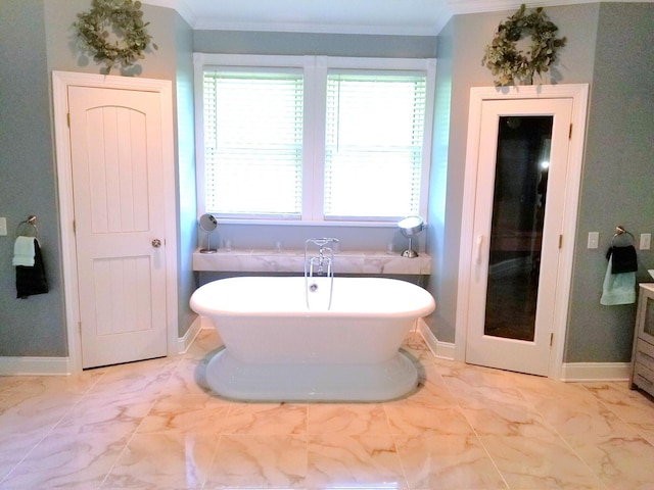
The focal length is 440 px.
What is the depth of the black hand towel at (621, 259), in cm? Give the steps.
Endpoints: (605, 257), (637, 257)
Actual span ~ 20.8 cm
Span in pixels = 637 - 605 = 32 px
Depth = focal length * actual span / span in pixels = 440 * 20.8 / 32 = 286.0 cm
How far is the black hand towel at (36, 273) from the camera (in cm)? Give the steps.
Endpoints: (34, 238), (43, 294)
Actual span ~ 36.9 cm
Span in pixels = sqrt((43 - 34)**2 + (294 - 238)**2) = 57 px
Depth = focal length * actual span / span in pixels = 440 * 36.9 / 57 = 284.8 cm
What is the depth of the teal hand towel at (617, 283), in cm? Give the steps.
Endpoints: (611, 257), (611, 305)
Actual span ~ 32.8 cm
Span in pixels = 305 - 257 = 48 px
Depth = focal length * actual span / span in pixels = 440 * 32.8 / 48 = 300.7 cm
